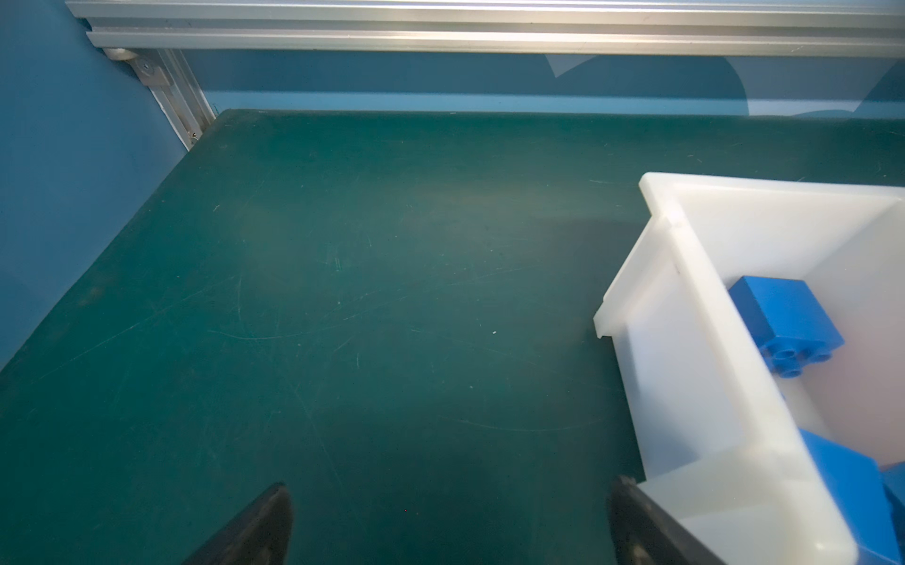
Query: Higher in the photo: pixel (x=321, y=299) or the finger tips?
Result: Pixel (x=321, y=299) is higher in the photo.
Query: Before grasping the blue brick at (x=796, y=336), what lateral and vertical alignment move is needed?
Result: 170 mm right and 5 mm up, then it's aligned.
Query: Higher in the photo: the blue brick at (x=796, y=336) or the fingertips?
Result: The blue brick at (x=796, y=336) is higher in the photo.
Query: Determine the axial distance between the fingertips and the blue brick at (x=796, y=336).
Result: 66 mm from the fingertips.
